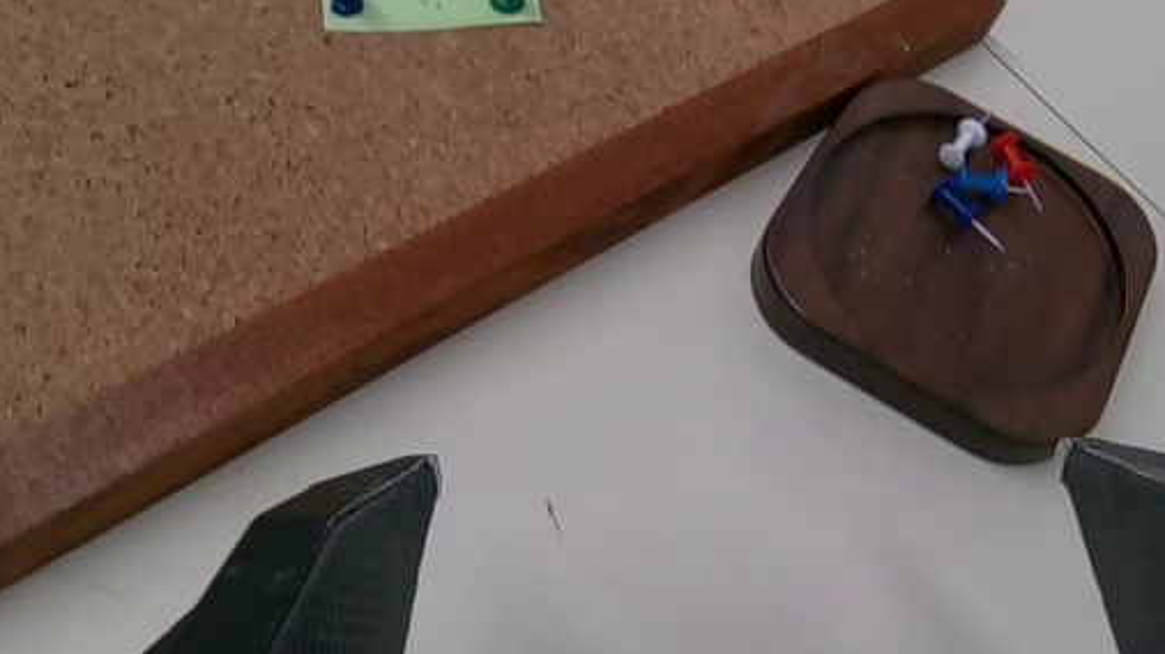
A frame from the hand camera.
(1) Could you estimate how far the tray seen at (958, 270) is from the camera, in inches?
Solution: The tray seen at (958, 270) is at a depth of 8.5in.
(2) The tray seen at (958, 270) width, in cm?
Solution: To fit around the tray seen at (958, 270), the fingers should spread 8.7cm.
